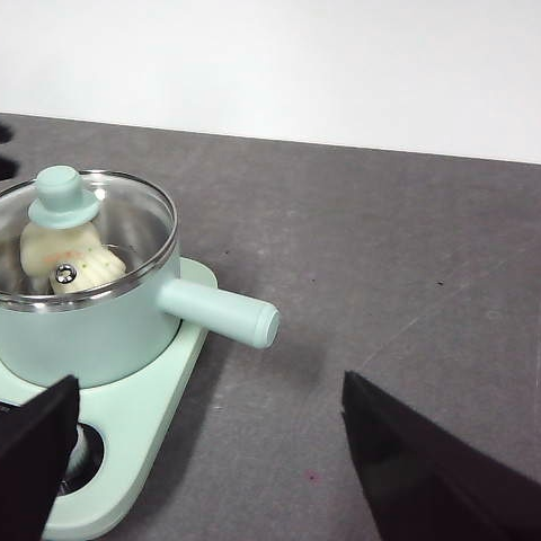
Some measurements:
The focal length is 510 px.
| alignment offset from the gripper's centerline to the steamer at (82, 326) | left by 8.3 cm; down by 8.2 cm |
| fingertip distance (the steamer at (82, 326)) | 22.3 cm |
